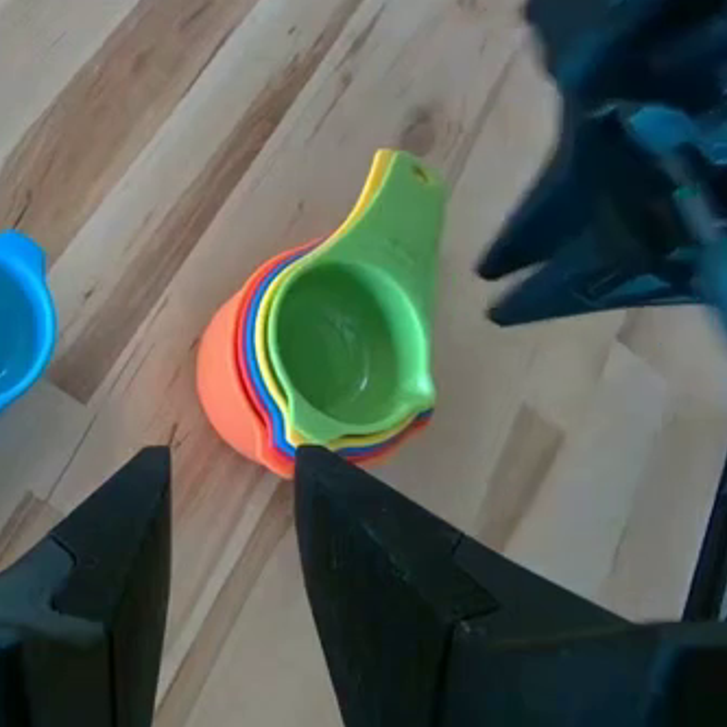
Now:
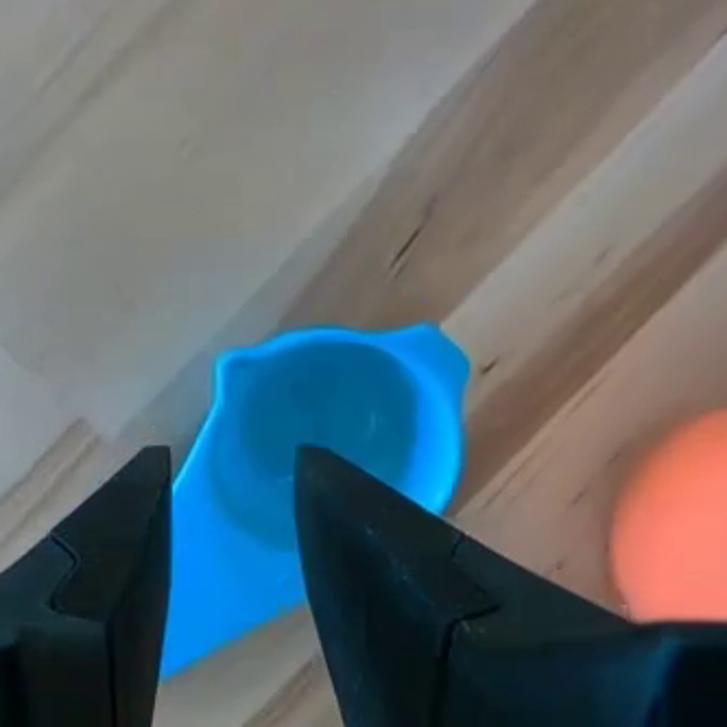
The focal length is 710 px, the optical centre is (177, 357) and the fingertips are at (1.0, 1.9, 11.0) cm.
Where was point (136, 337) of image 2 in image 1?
out of view
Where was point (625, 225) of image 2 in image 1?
[157, 201]
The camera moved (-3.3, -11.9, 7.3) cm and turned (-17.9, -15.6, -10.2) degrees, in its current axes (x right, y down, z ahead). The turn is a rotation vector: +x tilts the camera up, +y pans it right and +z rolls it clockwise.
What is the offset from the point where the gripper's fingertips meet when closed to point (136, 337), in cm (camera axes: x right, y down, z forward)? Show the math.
Match in image 1: out of view, so can't triangulate
Depth by eye ≈ 19.3 cm
Right of the camera = (x - centre x) × depth / focal length = (136 - 177) × 19.3 / 710 = -1.1 cm
Down from the camera = (y - centre y) × depth / focal length = (337 - 357) × 19.3 / 710 = -0.5 cm
Offset = (right, down, depth) - fingertips = (-1.1, -0.5, 19.3) - (1.0, 1.9, 11.0) = (-2.1, -2.4, 8.3) cm
Between the fingers? no
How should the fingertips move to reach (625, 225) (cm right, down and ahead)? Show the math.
Match in image 1: (157, 201)
Lens distortion: small
Corrected for the turn = (157, 201) rotated by (17.9, 15.6, 10.2) degrees = (421, -52)
Shift in y = -52 - 225 = -277 px
Pixels from centre = -52 - 357 = -409 px
Depth = (focal length × move down - pixels from centre × move ahead) / shift = (710 × (-11.9) - (-409) × 7.3) / (-277) = (-8449 - (-2985.7)) / (-277) = -5463.3 / (-277) = 19.7 cm
Right of the camera ≈ 12.6 cm
Down from the camera ≈ -3.7 cm
Offset = (right, down, depth) - fingertips = (12.6, -3.7, 19.7) - (1.0, 1.9, 11.0) = (11.6, -5.6, 8.7) cm
Between the fingers? no
